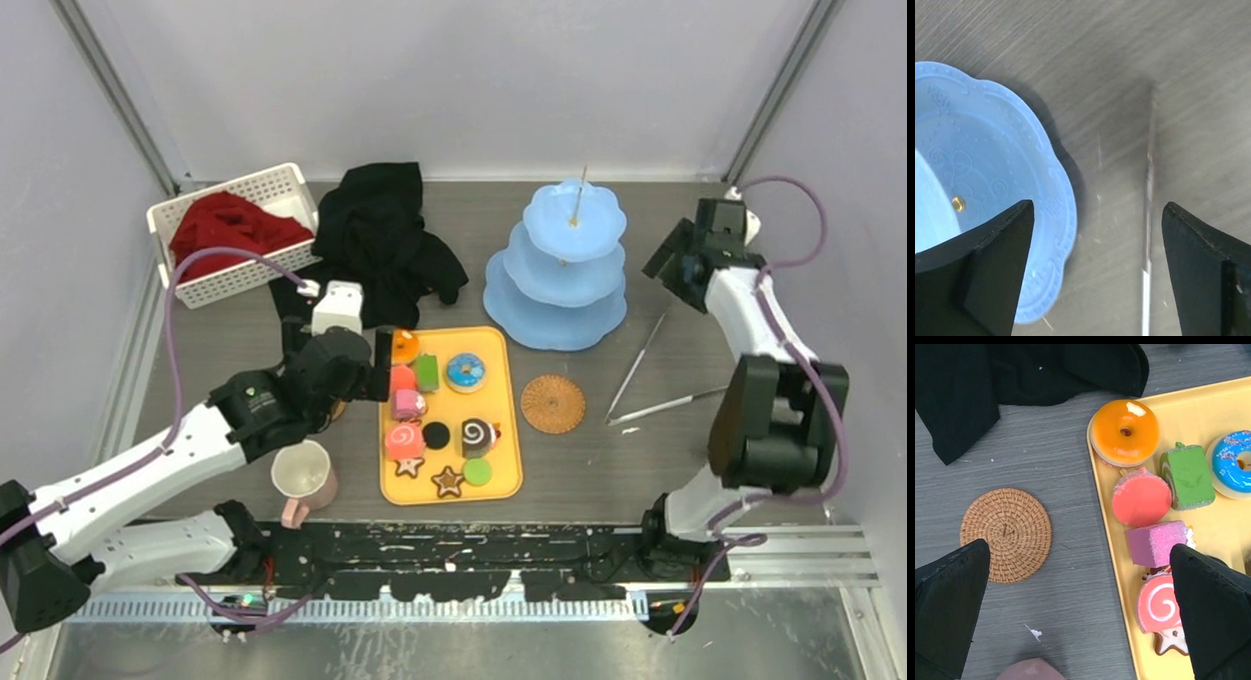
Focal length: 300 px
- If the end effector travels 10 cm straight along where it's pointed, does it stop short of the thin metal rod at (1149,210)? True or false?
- false
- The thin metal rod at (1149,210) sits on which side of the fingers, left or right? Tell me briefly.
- From what I can see, right.
